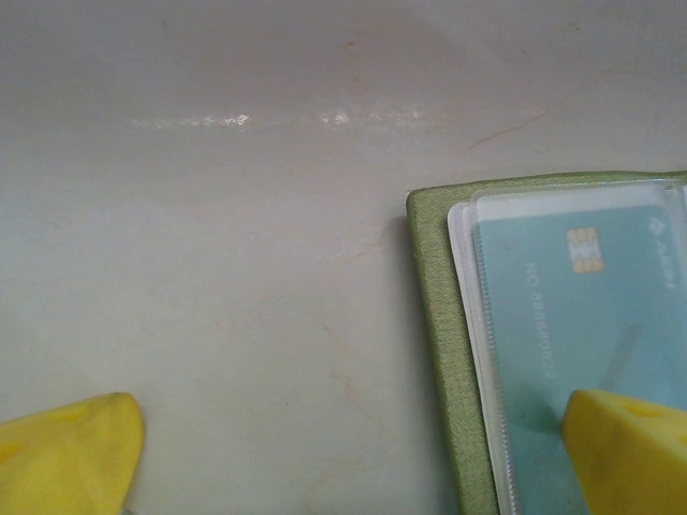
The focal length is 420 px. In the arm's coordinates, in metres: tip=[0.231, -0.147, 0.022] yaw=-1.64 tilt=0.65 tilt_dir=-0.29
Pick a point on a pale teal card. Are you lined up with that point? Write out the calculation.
Pale teal card: at (558, 323)
Going straight down, the gripper lands at: (345, 408)
Offset right in the image ≈ 0.051 m
Offset up in the image ≈ 0.020 m
Image right, in the arm's axes = (cos(yaw), sin(yaw)) = (cos(-1.64), sin(-1.64)) = (-0.069, -0.998)
Image up, in the arm's axes = (-sin(yaw), cos(yaw)) = (0.998, -0.069)
Move = offset right * image right + offset up * image up = 0.051 * (-0.069, -0.998) + 0.020 * (0.998, -0.069) = (0.016, -0.052) m
Target = tip + move = (0.231, -0.147) + (0.016, -0.052) = (0.247, -0.199) m
Length of the move = sqrt(0.016^2 + (-0.052)^2) = 0.054 m
Lined up (within 0.02 m)? 0.054 >= 0.02, so no
